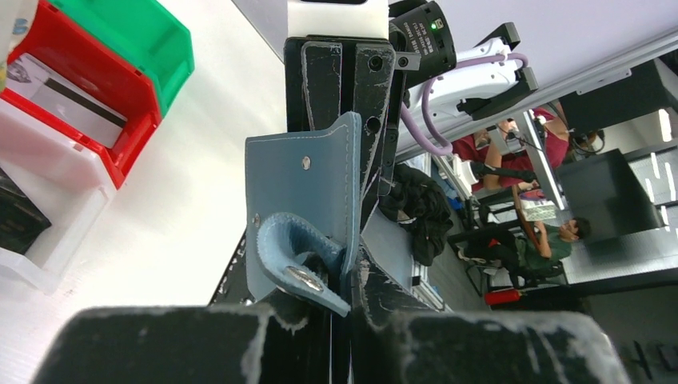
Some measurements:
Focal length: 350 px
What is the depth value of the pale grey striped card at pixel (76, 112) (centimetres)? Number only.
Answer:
40
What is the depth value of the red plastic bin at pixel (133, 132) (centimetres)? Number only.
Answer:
41
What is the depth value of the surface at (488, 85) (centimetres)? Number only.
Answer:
42
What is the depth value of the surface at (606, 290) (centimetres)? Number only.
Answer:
364
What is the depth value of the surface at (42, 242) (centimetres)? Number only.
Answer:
33
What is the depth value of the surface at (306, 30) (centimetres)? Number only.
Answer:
20
